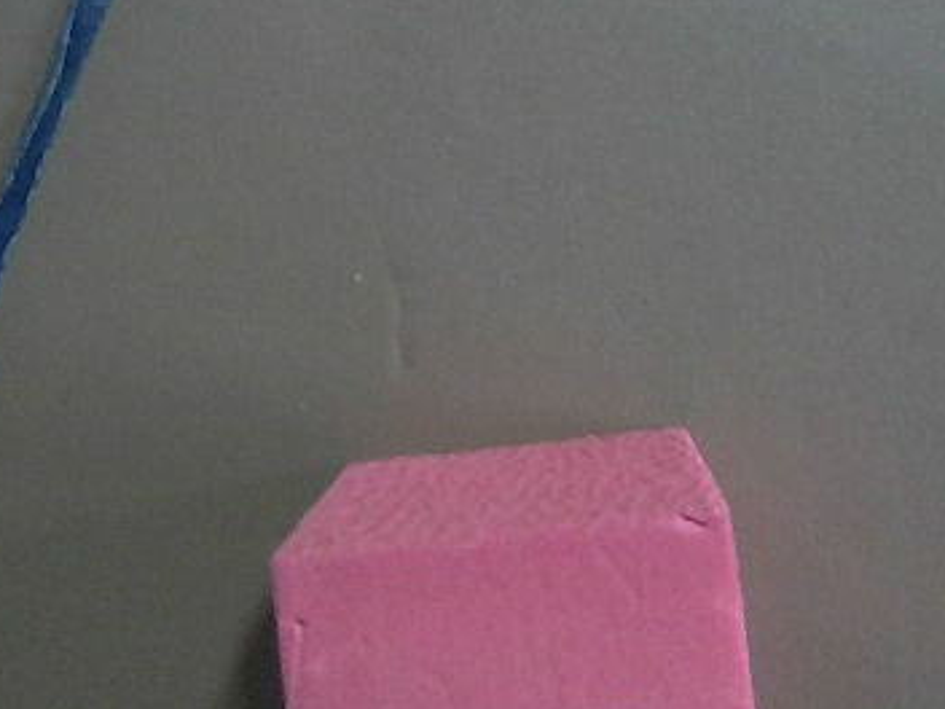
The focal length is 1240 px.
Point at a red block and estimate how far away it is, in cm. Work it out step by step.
Position in the image: (514, 645)
Opposite edges: (286, 683), (745, 633)
Apparent size = √((745 - 286)² + (683 - 633)²) = 462 px
Actual size ≈ 5.9 cm
Depth = focal length · actual size / apparent size = 1240 · 5.9 / 462 = 15.8 cm
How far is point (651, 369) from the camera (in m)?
0.22
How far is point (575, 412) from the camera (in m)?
0.22
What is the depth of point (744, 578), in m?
0.21
